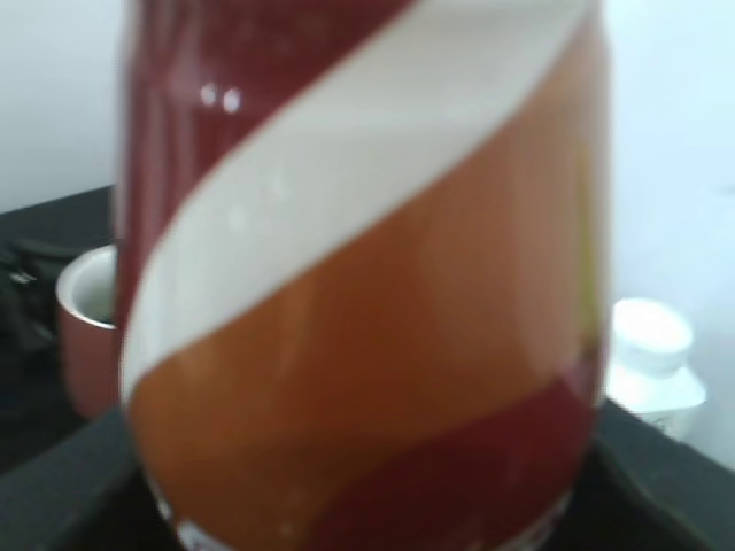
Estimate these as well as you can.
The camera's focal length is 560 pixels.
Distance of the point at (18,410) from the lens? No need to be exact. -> The z-distance from the camera to the point at (18,410) is 309 mm.
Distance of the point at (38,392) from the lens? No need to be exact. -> The z-distance from the camera to the point at (38,392) is 319 mm.
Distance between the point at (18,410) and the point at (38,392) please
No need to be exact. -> The Euclidean distance from the point at (18,410) to the point at (38,392) measures 14 mm.
